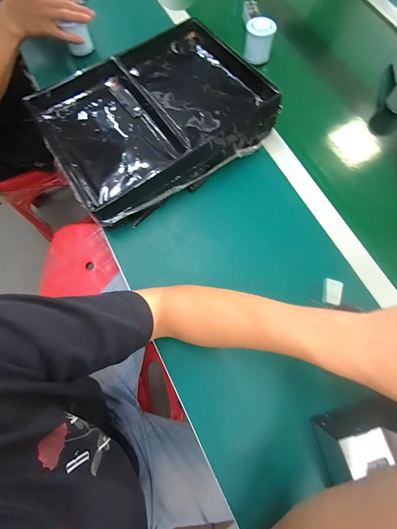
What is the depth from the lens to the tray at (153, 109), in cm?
46.0
